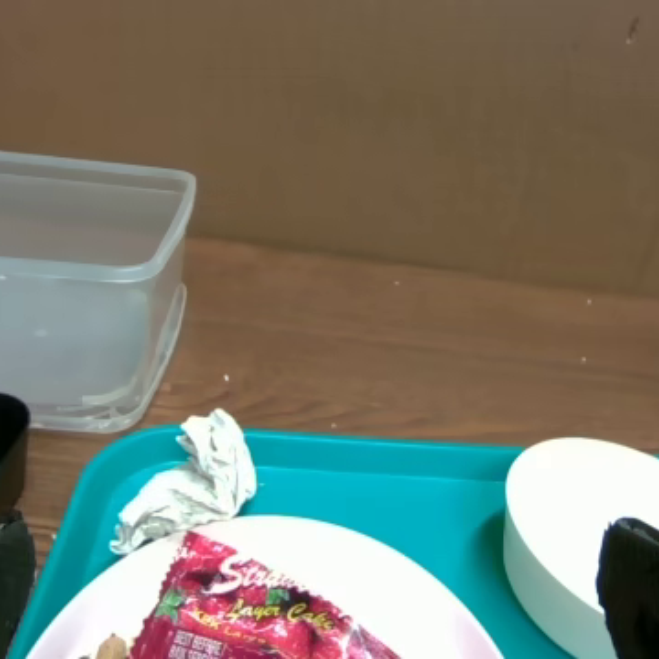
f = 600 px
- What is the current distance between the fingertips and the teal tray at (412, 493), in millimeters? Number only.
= 249
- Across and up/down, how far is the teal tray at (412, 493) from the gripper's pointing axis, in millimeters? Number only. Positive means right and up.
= [53, -155]
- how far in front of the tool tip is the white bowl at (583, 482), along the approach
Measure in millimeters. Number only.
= 158
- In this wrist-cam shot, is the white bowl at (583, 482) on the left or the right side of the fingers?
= right
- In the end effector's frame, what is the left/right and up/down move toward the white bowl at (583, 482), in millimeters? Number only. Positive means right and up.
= [130, -123]
